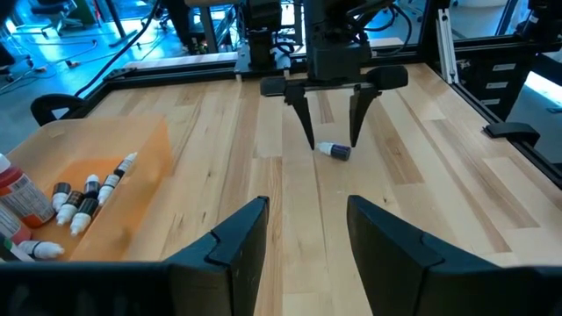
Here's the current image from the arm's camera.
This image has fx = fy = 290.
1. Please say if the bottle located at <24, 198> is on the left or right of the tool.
left
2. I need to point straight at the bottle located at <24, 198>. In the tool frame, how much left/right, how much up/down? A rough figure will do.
31 centimetres left, 10 centimetres down
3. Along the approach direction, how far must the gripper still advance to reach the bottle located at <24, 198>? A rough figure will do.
19 centimetres
